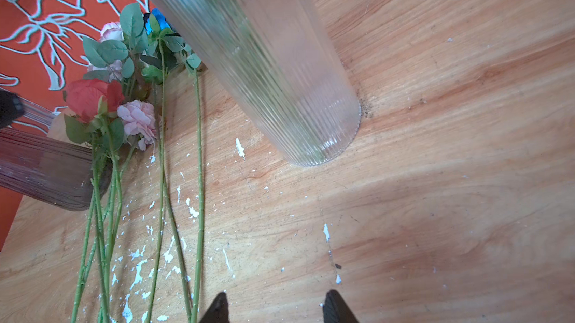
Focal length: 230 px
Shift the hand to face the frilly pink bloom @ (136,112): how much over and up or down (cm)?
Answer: left: 20.7 centimeters, up: 0.7 centimeters
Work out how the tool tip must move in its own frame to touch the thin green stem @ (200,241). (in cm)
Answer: left: 8.3 centimeters, down: 8.9 centimeters, forward: 13.1 centimeters
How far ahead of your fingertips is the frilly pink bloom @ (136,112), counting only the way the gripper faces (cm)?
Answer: 28.3 centimeters
